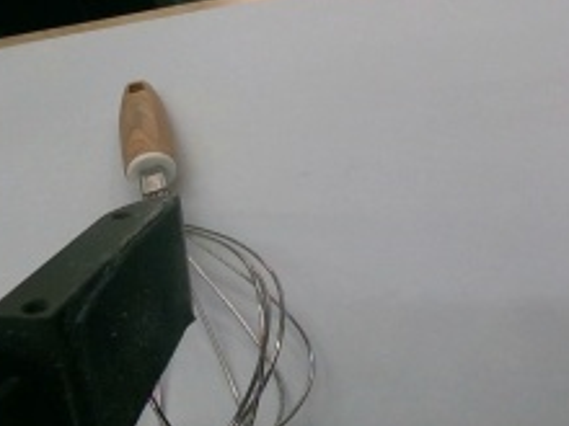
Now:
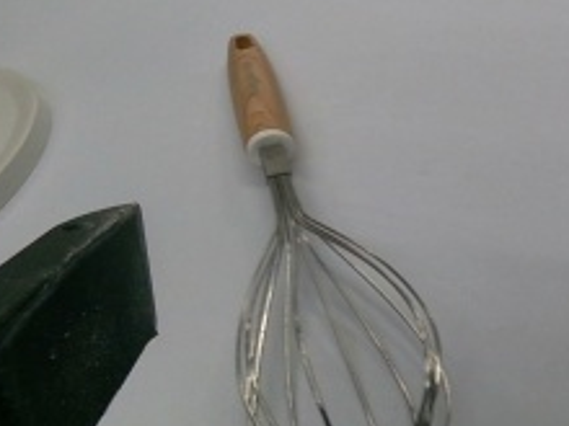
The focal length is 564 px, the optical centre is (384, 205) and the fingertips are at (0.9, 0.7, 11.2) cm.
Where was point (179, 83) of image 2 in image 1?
[76, 135]
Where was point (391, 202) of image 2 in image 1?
[271, 203]
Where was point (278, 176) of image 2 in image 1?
[154, 193]
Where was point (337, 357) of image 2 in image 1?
[210, 352]
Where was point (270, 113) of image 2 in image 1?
[151, 140]
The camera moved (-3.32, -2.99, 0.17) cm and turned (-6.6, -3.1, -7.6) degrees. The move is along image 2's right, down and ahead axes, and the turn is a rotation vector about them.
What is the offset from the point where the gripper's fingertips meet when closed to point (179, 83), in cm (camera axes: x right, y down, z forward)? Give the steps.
In image 1: (76, 135)
Lens distortion: small
Without the rotation = (76, 135) rotated by (6.6, 3.1, 7.6) degrees = (123, 32)
Parallax in x = 123 − 179 = -56 px
Pixels from centre = 123 − 384 = -261 px
Depth = (focal length × move right − pixels from centre × move ahead) / parallax = (564 × (-3.32) − (-261) × 0.17) / (-56) = (-1872.48 − (-44.37)) / (-56) = -1828.11 / (-56) = 32.6 cm
Right of the camera = (x − centre x) × depth / focal length = (179 − 384) × 32.6 / 564 = -11.8 cm
Down from the camera = (y − centre y) × depth / focal length = (83 − 205) × 32.6 / 564 = -7.1 cm
From the fingertips = (right, down, depth) − fingertips = (-11.8, -7.1, 32.6) − (0.9, 0.7, 11.2) = (-12.7, -7.8, 21.4) cm
Between the fingers? no
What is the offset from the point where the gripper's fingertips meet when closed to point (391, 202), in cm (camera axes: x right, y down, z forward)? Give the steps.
In image 1: (271, 203)
Lens distortion: small
Without the rotation = (271, 203) rotated by (6.6, 3.1, 7.6) degrees = (307, 125)
Parallax in x = 307 − 391 = -84 px
Pixels from centre = 307 − 384 = -77 px
Depth = (focal length × move right − pixels from centre × move ahead) / parallax = (564 × (-3.32) − (-77) × 0.17) / (-84) = (-1872.48 − (-13.09)) / (-84) = -1859.39 / (-84) = 22.1 cm
Right of the camera = (x − centre x) × depth / focal length = (391 − 384) × 22.1 / 564 = 0.3 cm
Down from the camera = (y − centre y) × depth / focal length = (202 − 205) × 22.1 / 564 = -0.1 cm
From the fingertips = (right, down, depth) − fingertips = (0.3, -0.1, 22.1) − (0.9, 0.7, 11.2) = (-0.6, -0.8, 10.9) cm
Between the fingers? no
